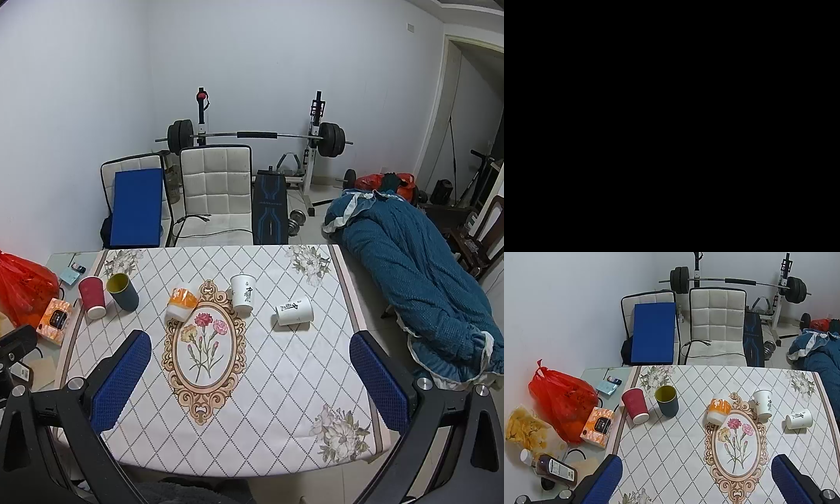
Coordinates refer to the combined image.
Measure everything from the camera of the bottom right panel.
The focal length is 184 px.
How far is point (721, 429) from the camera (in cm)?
62.0
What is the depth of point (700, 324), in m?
1.30
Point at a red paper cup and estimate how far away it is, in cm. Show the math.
Location: (635, 406)
Opposite edges: (626, 409), (646, 403)
Apparent size = sqrt((646 - 626)^2 + (409 - 403)^2) = 21 px
True size: about 7.5 cm
Depth = focal length * true size / apparent size = 184 * 7.5 / 21 = 65.7 cm
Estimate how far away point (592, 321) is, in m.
0.83
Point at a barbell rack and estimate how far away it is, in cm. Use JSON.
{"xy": [738, 281], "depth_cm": 164.9}
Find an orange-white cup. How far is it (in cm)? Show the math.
Location: (718, 411)
Opposite edges: (709, 404), (729, 412)
Apparent size = sqrt((729 - 709)^2 + (412 - 404)^2) = 22 px
True size: about 7.1 cm
Depth = focal length * true size / apparent size = 184 * 7.1 / 22 = 59.4 cm
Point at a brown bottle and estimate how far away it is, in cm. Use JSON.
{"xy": [551, 468], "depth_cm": 39.2}
